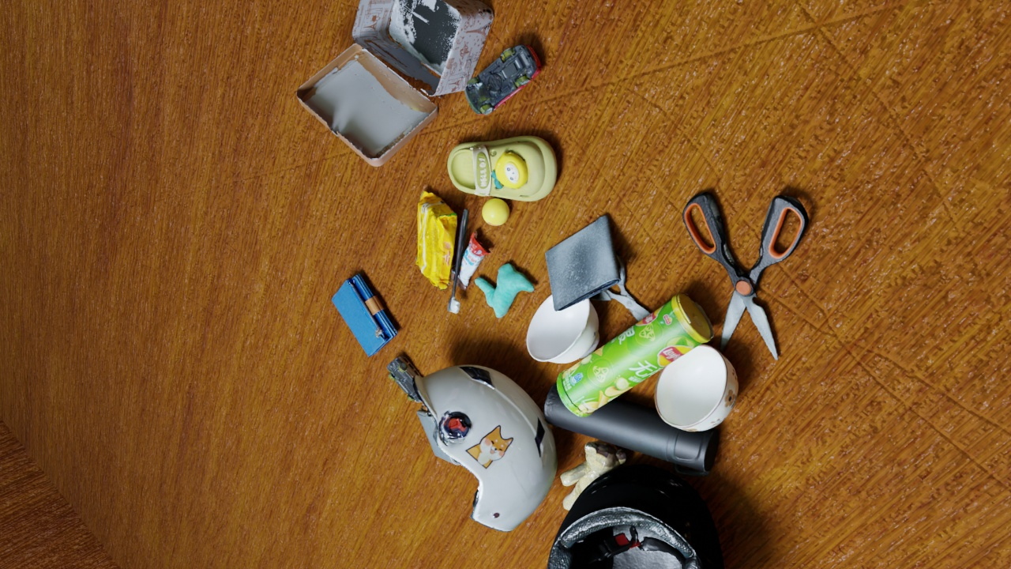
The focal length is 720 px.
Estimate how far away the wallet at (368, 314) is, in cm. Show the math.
Opposite edges: (343, 281), (385, 345)
Real span across the line of sight ≈ 13.8 cm
Span in the image = √((385 - 343)² + (345 - 281)²) = 77 px
Distance from the camera = focal length · real span / span in the image = 720 · 13.8 / 77 = 129.0 cm
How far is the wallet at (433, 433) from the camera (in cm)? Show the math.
Opposite edges: (420, 408), (451, 463)
Real span across the line of sight ≈ 10.9 cm
Span in the image = √((451 - 420)² + (463 - 408)²) = 63 px
Distance from the camera = focal length · real span / span in the image = 720 · 10.9 / 63 = 124.6 cm
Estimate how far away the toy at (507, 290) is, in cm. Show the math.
Opposite edges: (486, 302), (526, 276)
Real span across the line of sight ≈ 7.2 cm
Span in the image = √((526 - 486)² + (302 - 276)²) = 48 px
Distance from the camera = focal length · real span / span in the image = 720 · 7.2 / 48 = 108.0 cm
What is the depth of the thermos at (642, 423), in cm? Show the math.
Opposite edges: (545, 400), (716, 456)
Real span across the line of sight ≈ 25.6 cm
Span in the image = √((716 - 545)² + (456 - 400)²) = 180 px
Distance from the camera = focal length · real span / span in the image = 720 · 25.6 / 180 = 102.4 cm
